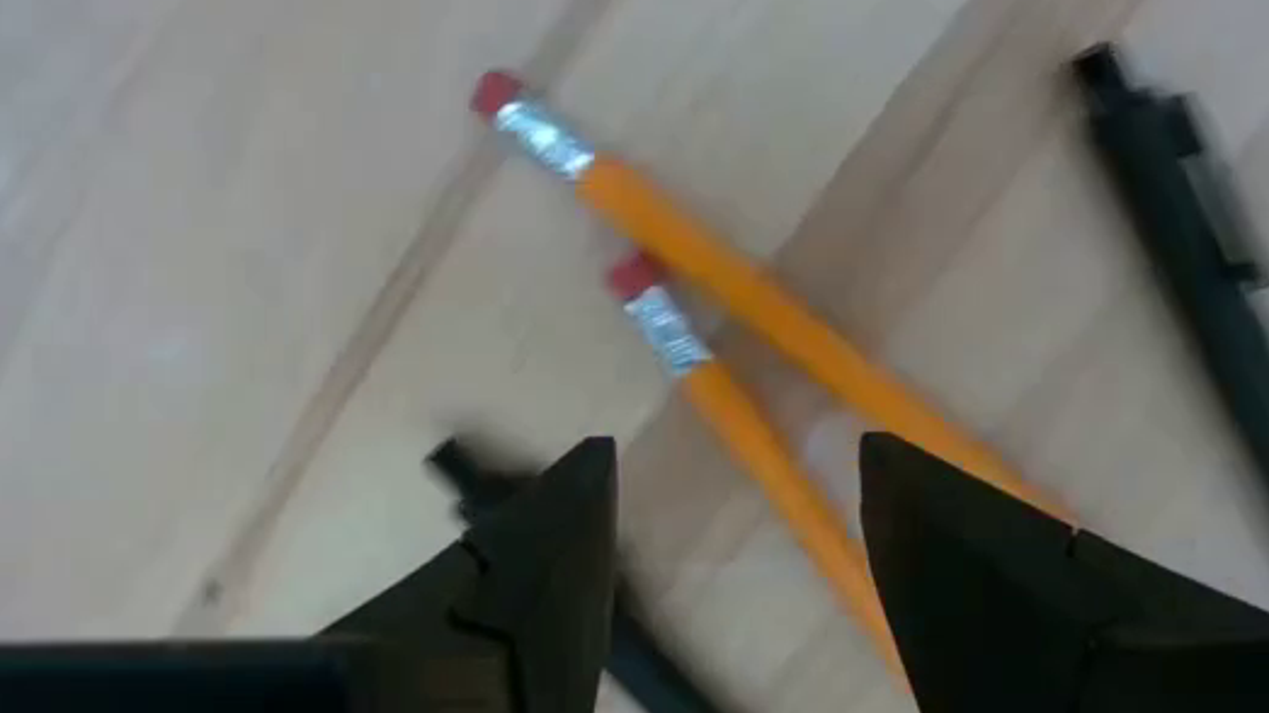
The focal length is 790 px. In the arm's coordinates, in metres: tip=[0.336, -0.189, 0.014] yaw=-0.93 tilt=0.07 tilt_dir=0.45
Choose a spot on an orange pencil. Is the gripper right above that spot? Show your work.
Orange pencil: pixel (617, 192)
Going straight down, the gripper lands at: (720, 409)
Error right in the picture ≈ -0.016 m
Error up in the picture ≈ 0.034 m
Picture right, in the arm's axes = (cos(yaw), sin(yaw)) = (cos(-0.93), sin(-0.93)) = (0.598, -0.802)
Picture up, in the arm's axes = (-sin(yaw), cos(yaw)) = (0.802, 0.598)
Move = error right · picture right + error up · picture up = -0.016 · (0.598, -0.802) + 0.034 · (0.802, 0.598) = (0.018, 0.033) m
Goal = tip + move = (0.336, -0.189) + (0.018, 0.033) = (0.354, -0.156) m
Length of the move = √(0.018² + 0.033²) = 0.038 m
Lined up (within 0.02 m)? 0.038 ≥ 0.02, so no
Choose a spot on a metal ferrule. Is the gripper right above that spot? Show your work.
Metal ferrule: pixel (656, 314)
Going straight down, the gripper lands at: (720, 409)
Error right in the picture ≈ -0.011 m
Error up in the picture ≈ 0.014 m
Picture right, in the arm's axes = (cos(yaw), sin(yaw)) = (cos(-0.93), sin(-0.93)) = (0.598, -0.802)
Picture up, in the arm's axes = (-sin(yaw), cos(yaw)) = (0.802, 0.598)
Move = error right · picture right + error up · picture up = -0.011 · (0.598, -0.802) + 0.014 · (0.802, 0.598) = (0.005, 0.017) m
Goal = tip + move = (0.336, -0.189) + (0.005, 0.017) = (0.341, -0.172) m
Length of the move = √(0.005² + 0.017²) = 0.018 m
Lined up (within 0.02 m)? 0.018 < 0.02, so yes
